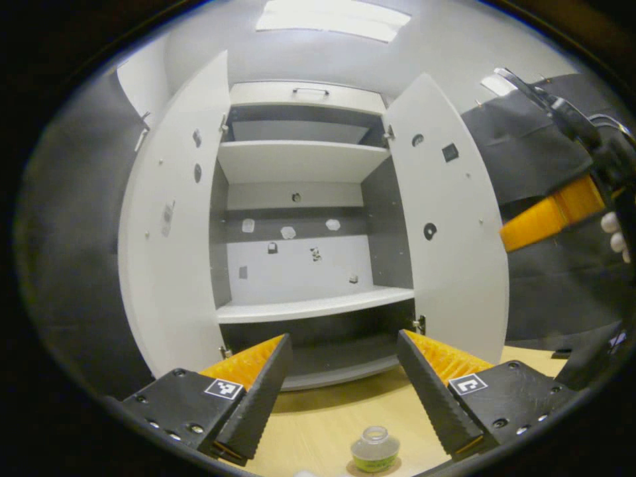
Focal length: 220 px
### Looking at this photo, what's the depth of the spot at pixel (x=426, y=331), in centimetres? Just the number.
39.7

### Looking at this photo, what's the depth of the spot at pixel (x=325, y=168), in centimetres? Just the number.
62.0

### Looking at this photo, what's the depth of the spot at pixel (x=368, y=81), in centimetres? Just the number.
61.9

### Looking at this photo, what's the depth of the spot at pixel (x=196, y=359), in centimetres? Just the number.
20.8

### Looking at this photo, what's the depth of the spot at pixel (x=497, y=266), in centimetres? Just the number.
24.0

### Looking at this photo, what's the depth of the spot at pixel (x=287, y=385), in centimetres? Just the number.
34.7

